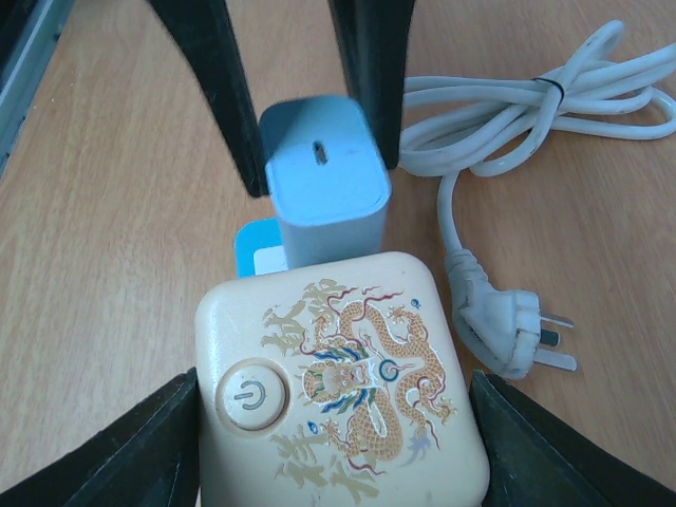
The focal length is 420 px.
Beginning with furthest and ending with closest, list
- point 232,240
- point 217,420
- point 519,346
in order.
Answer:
point 232,240, point 519,346, point 217,420

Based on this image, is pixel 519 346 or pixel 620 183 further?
pixel 620 183

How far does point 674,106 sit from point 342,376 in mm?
259

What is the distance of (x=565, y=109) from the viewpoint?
0.217m

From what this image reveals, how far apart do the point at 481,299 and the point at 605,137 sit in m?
0.141

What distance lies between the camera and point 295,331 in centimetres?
8.9

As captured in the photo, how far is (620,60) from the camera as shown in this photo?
258mm

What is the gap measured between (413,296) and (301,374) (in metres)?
0.029

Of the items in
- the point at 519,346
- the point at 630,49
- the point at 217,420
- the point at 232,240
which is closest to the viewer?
the point at 217,420

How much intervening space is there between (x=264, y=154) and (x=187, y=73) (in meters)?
0.198

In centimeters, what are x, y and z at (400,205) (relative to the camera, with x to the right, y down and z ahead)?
(3.4, -2.3, 21.2)

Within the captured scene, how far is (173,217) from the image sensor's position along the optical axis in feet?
0.697

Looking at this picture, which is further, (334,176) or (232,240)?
(232,240)

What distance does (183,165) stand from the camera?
0.228m

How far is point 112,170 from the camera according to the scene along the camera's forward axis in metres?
0.228

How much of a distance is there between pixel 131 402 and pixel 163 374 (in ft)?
0.053

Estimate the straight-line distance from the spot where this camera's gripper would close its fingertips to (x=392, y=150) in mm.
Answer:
62

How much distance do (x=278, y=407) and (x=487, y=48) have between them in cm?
26.8

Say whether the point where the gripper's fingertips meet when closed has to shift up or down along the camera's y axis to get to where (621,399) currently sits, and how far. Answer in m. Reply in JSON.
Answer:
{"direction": "down", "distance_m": 0.027}

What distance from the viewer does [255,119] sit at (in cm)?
9.6

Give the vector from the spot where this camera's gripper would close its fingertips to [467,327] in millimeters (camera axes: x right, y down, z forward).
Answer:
(50, -4, 65)

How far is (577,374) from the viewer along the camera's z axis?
17.2 centimetres

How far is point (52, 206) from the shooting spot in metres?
0.218

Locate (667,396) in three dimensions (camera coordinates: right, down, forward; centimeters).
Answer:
(13.5, 5.9, 16.7)

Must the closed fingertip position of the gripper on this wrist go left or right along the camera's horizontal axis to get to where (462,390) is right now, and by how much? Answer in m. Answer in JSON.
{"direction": "right", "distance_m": 0.025}

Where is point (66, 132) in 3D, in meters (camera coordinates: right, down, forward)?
(-0.158, -0.069, 0.242)

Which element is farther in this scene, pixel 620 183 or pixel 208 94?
pixel 620 183
